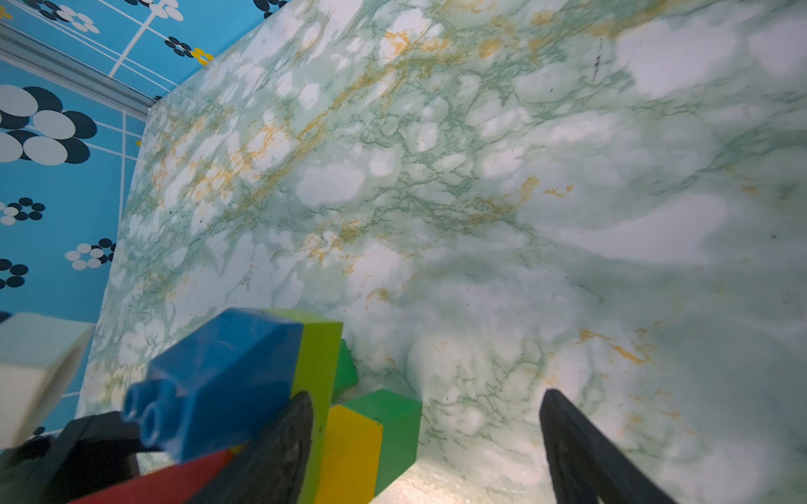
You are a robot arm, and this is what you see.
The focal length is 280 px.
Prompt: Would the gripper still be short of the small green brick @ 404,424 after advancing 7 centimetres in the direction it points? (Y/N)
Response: N.

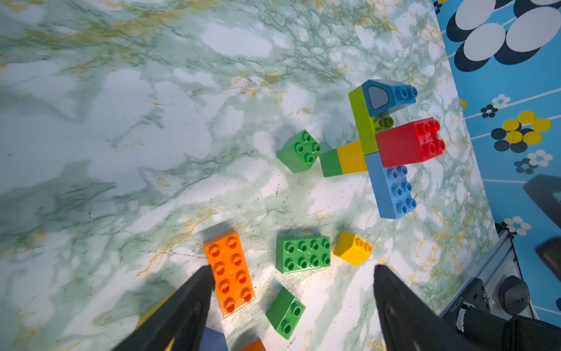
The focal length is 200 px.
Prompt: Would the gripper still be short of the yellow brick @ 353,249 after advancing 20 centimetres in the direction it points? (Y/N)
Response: N.

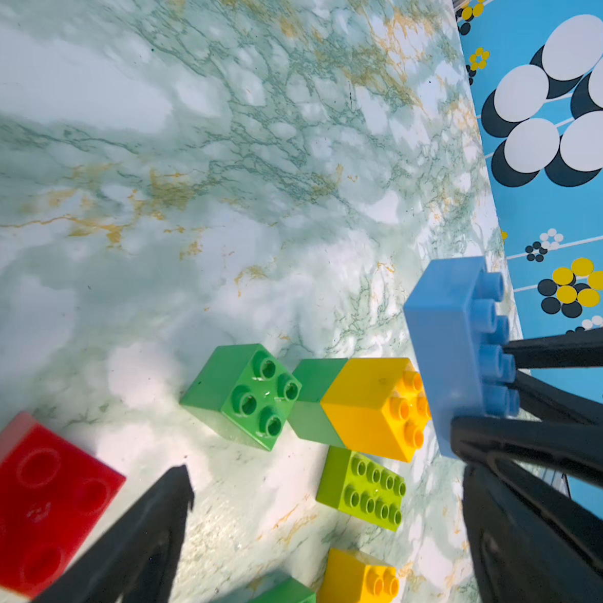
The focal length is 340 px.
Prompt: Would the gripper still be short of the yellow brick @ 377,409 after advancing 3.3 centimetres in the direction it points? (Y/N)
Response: Y.

